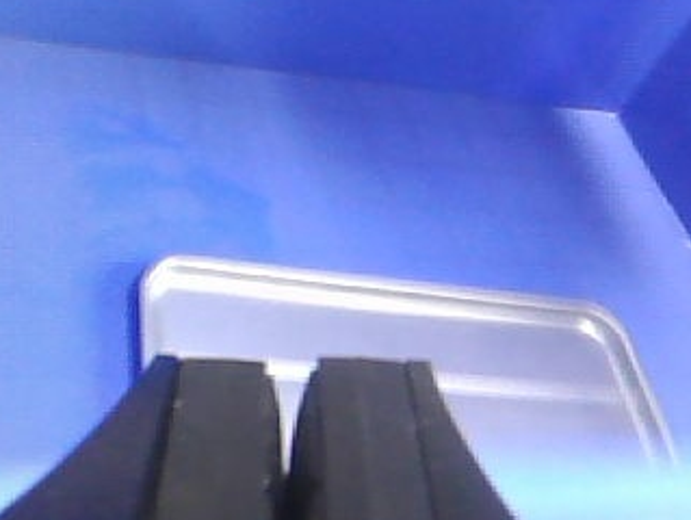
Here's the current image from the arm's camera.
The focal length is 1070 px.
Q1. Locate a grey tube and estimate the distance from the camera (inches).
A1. Not found

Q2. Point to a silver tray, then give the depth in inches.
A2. 510,347, 19 inches

